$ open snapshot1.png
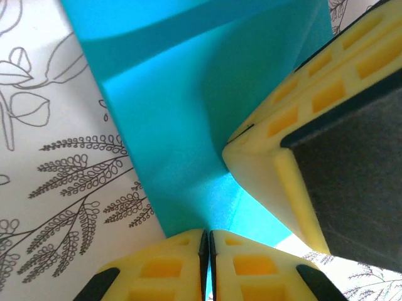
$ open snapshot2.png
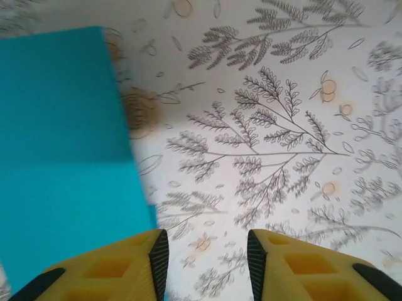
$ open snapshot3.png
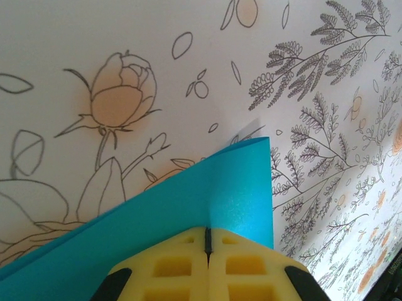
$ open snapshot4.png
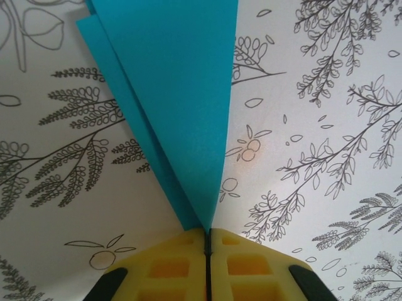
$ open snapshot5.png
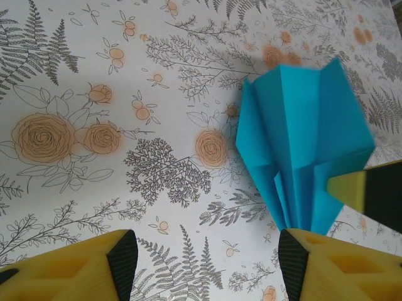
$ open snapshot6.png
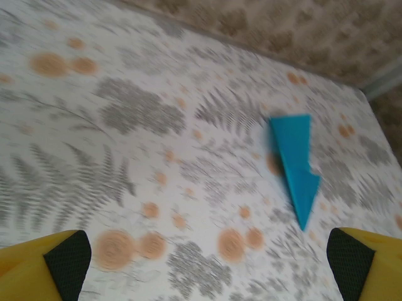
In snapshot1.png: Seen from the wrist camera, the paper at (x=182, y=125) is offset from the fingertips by 0.8 centimetres to the left.
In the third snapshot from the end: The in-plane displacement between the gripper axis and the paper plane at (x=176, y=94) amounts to 1.0 centimetres to the left and 5.5 centimetres up.
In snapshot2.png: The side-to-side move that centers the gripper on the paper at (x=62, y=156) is 7.7 centimetres to the left.
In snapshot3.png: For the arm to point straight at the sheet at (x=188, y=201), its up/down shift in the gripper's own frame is 2.0 centimetres up.
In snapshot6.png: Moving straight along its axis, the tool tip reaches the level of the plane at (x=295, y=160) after 30.0 centimetres.
